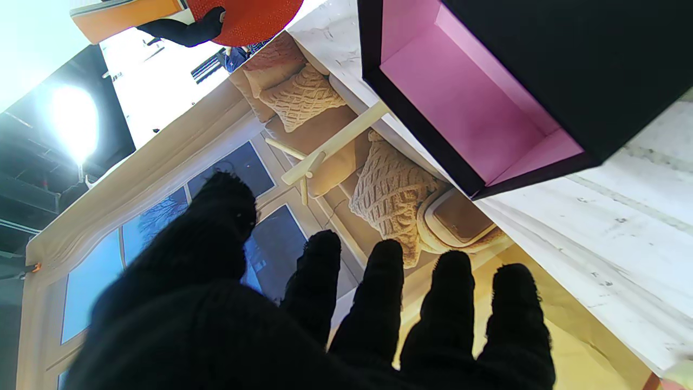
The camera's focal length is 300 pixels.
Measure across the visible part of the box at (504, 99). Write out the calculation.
Real size: about 16.0 cm
Endpoints: (382, 99), (675, 99)
Apparent size = 675 - 382 = 293 px
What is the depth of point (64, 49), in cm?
87.7
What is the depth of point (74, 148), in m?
3.629
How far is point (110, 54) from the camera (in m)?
3.711
